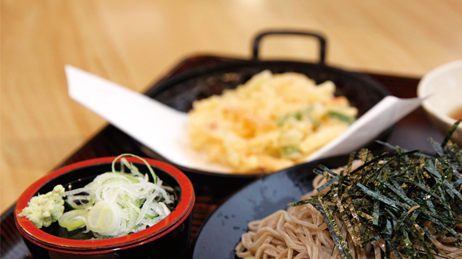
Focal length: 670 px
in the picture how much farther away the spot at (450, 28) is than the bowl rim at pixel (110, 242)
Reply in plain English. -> The spot at (450, 28) sits 47.7cm further back.
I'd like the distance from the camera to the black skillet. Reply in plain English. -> Depth: 57.1cm.
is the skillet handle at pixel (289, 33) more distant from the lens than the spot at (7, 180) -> Yes
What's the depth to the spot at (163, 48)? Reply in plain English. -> 71.6cm, roughly.
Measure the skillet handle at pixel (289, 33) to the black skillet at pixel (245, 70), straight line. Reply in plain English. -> Close to 4.9cm.
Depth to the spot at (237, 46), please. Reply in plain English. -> About 72.0cm.
